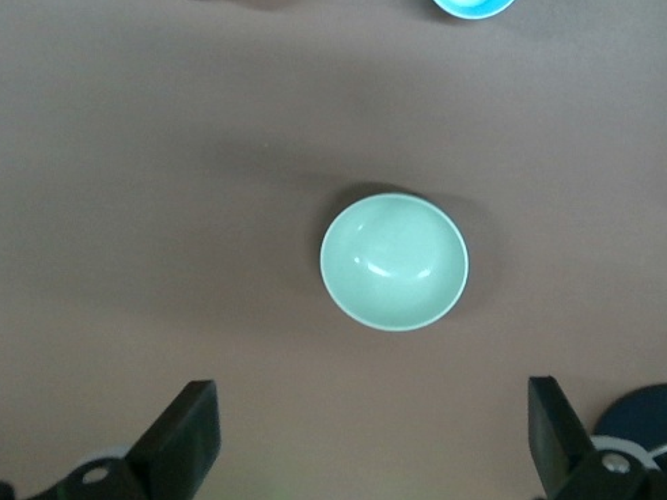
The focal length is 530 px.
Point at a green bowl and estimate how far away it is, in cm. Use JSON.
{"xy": [395, 261], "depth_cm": 52.3}
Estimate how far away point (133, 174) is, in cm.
52.3
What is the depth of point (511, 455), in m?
0.59
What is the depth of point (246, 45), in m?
0.48
